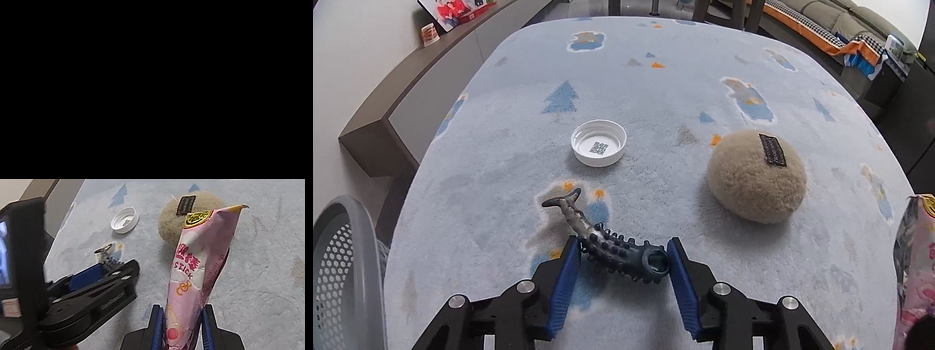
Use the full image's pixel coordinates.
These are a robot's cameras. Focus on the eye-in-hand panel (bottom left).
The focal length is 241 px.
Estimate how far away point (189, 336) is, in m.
0.11
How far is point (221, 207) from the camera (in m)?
0.23
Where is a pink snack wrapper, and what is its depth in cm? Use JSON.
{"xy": [199, 261], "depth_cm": 12.1}
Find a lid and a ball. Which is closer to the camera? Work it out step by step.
Lid: pixel (125, 220), depth ≈ 33.0 cm
Ball: pixel (176, 223), depth ≈ 22.9 cm
Compare the depths: 22.9 < 33.0
Closer to the camera: ball
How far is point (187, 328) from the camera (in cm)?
10.8
